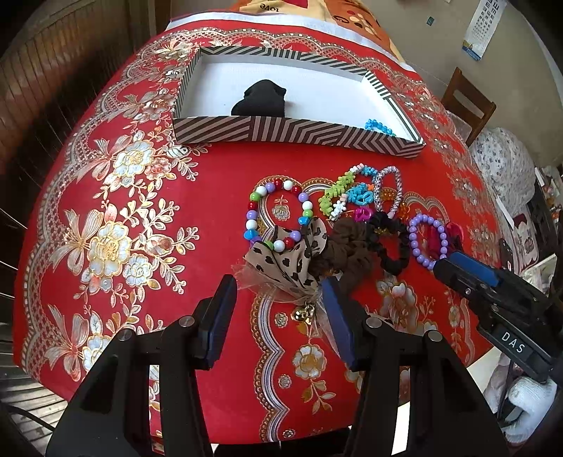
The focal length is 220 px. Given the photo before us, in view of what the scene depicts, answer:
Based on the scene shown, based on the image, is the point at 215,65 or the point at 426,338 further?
the point at 215,65

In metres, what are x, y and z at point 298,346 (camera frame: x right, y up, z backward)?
(0.015, -0.092, -0.154)

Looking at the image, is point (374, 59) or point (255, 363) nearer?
point (255, 363)

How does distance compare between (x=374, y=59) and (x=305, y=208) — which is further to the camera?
(x=374, y=59)

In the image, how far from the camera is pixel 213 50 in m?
0.263

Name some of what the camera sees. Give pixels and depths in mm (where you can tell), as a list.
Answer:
- leopard bow [282,264]: 162 mm
- striped box [299,132]: 214 mm
- wooden chair [468,102]
- red floral tablecloth [116,229]: 160 mm
- multicolour bead bracelet [278,214]

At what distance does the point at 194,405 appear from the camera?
42 millimetres

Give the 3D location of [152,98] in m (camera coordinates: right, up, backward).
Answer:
(-0.183, 0.191, -0.232)

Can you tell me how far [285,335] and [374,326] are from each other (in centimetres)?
9.9

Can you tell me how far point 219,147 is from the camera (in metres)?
0.214

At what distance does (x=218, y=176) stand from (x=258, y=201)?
0.154ft

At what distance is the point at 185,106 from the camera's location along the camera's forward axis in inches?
8.39

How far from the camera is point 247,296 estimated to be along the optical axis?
0.163m

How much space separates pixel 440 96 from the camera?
751mm

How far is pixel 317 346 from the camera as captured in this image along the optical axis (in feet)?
0.514

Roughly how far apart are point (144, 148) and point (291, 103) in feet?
0.659

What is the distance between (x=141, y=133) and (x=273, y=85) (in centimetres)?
16.6

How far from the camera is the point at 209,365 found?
6.5cm
